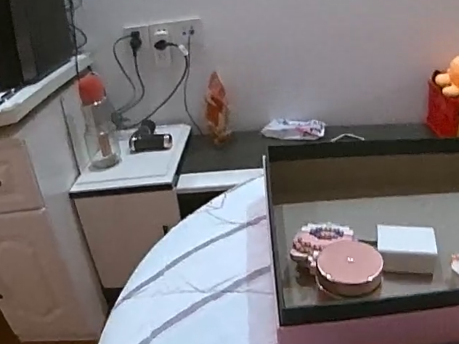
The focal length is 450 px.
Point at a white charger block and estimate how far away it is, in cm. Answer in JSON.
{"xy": [406, 247], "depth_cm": 34.3}
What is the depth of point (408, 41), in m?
1.30
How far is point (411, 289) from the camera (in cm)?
33.5
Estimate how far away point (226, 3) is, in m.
1.20
